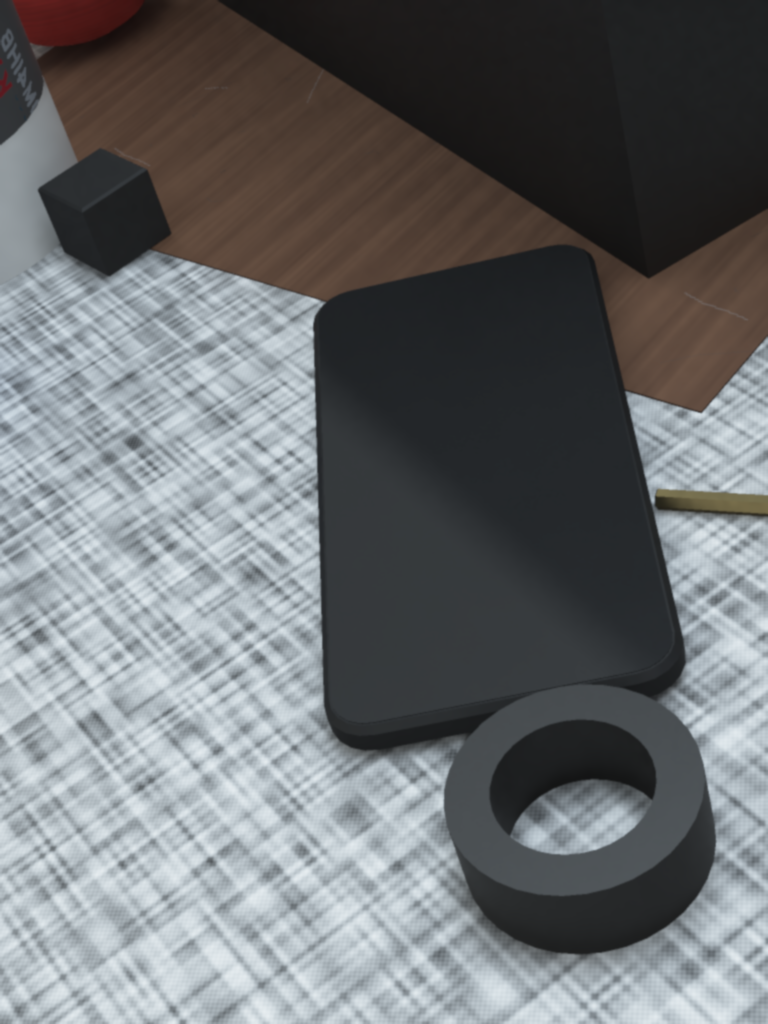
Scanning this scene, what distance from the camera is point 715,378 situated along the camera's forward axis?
0.448 metres

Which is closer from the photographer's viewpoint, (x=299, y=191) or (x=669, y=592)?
(x=669, y=592)

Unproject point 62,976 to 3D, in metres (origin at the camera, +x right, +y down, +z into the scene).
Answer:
(-0.064, 0.093, 0.363)

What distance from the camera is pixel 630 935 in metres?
0.335

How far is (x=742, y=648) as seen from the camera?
15.09 inches

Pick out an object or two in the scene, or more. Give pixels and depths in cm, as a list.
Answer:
- phone (480, 501): 42.3 cm

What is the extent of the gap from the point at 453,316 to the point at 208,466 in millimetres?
76

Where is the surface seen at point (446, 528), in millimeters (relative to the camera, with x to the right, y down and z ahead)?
(14, 4, 419)

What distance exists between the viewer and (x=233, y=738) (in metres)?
0.399

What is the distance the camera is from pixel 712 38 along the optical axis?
1.487ft

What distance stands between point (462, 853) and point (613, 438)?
0.418 feet

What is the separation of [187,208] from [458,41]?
0.107m

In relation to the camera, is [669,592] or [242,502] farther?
[242,502]

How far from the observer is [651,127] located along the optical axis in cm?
45.7

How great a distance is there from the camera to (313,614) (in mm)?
421

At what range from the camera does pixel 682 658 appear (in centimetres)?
37.9

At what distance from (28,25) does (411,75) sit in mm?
166

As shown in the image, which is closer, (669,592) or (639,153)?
(669,592)
